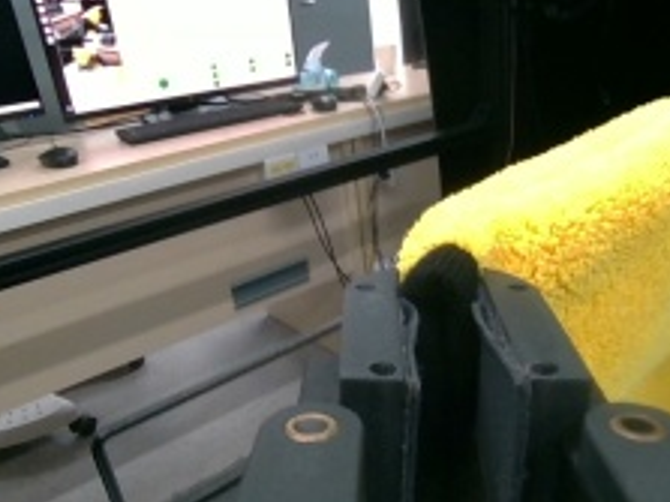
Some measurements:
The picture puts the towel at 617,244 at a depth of 0.12 m.
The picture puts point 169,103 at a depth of 1.64 m.
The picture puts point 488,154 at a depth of 1.44 m.
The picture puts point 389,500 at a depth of 0.08 m.
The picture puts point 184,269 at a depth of 1.43 m.
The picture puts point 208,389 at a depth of 1.74 m.
